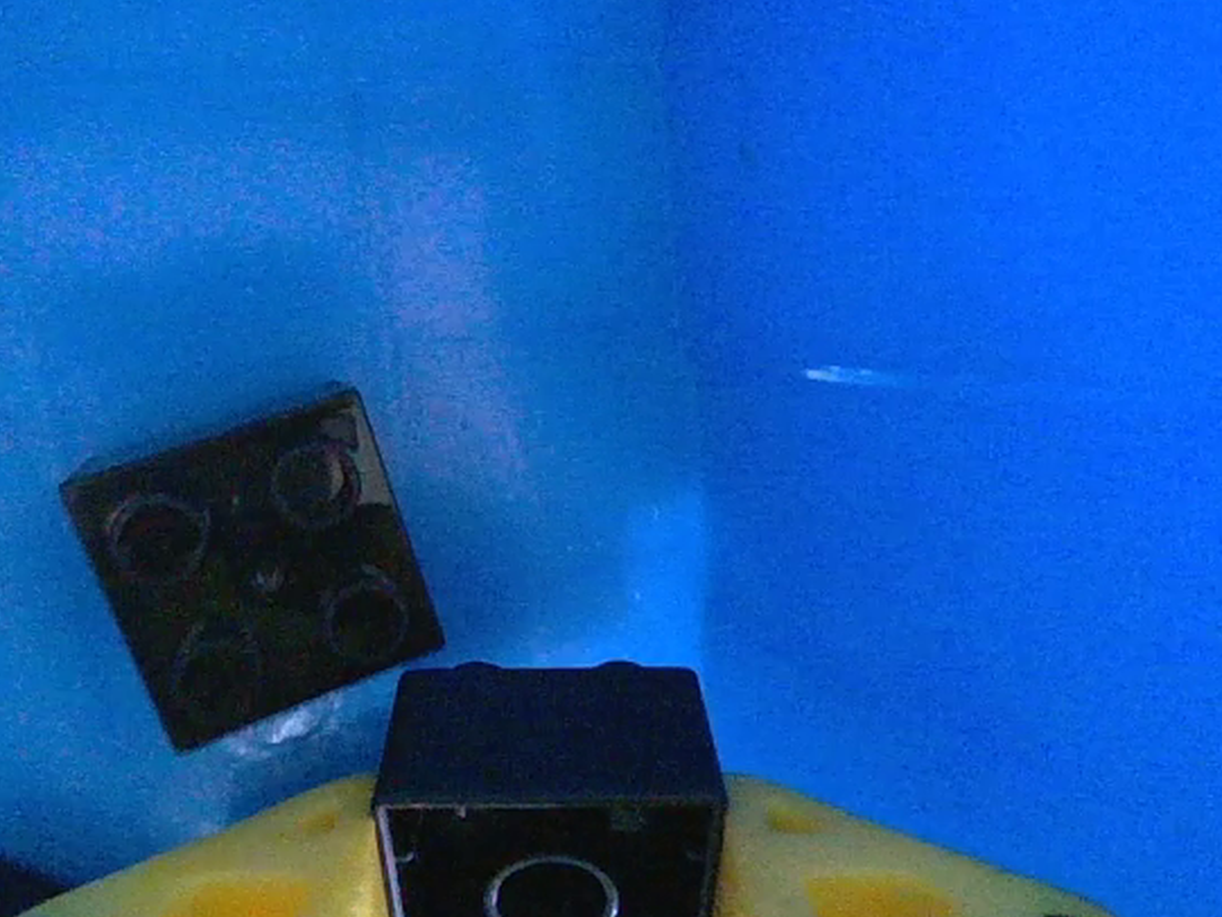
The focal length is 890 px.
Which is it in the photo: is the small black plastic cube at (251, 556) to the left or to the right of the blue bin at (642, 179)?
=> Left.
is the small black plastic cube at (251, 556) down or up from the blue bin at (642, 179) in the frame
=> Down.
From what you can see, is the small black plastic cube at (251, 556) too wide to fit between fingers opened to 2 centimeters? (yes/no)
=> Yes.
